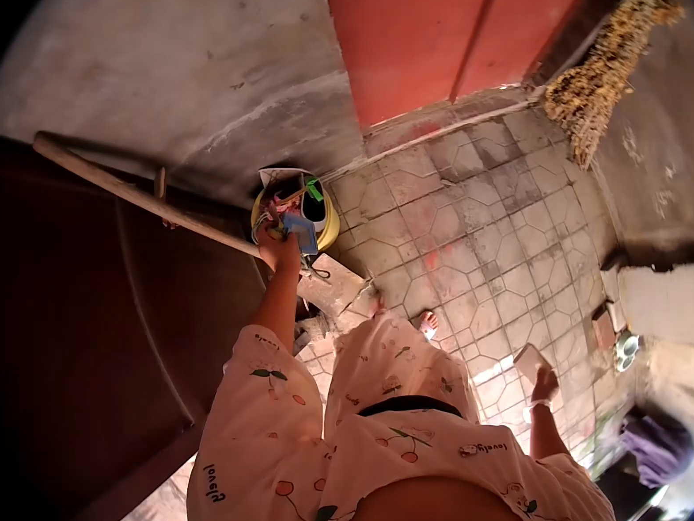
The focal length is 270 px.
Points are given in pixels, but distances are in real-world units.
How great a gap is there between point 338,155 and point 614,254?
5.016 feet

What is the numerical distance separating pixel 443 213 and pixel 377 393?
0.86 meters

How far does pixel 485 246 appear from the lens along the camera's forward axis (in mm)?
1120

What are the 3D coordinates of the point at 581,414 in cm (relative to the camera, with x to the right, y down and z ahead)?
(141.4, 98.0, 98.3)

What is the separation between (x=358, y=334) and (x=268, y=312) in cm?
28.5

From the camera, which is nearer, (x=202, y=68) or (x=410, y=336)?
(x=202, y=68)

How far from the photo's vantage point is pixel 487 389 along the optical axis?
111.9 cm

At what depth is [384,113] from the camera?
103.1 cm

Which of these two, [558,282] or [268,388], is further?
[558,282]

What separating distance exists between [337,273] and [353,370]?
1.946 feet

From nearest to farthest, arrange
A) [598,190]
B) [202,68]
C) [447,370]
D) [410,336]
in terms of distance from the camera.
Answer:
1. [202,68]
2. [447,370]
3. [410,336]
4. [598,190]

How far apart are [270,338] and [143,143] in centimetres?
52.2

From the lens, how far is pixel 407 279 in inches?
45.80

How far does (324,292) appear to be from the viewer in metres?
1.15

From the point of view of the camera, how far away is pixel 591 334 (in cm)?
102.0

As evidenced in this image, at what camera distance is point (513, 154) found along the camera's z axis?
108.3 centimetres

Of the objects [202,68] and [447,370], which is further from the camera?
[447,370]

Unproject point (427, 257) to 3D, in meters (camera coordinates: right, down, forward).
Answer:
(0.349, -0.012, 1.152)

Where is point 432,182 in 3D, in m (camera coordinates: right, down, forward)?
(0.383, -0.352, 1.152)

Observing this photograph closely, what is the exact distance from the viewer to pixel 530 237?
109.6cm

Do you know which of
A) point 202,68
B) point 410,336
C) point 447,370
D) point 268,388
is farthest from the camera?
point 410,336

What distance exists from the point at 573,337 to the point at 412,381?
1.16 meters

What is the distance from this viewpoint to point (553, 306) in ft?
3.53
